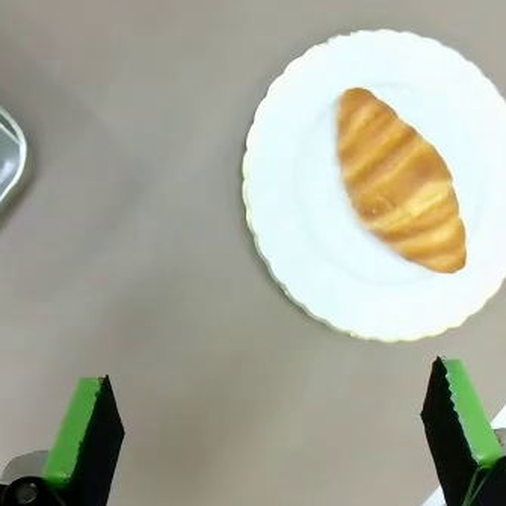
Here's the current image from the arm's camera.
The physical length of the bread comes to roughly 5in.
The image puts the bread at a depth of 14in.
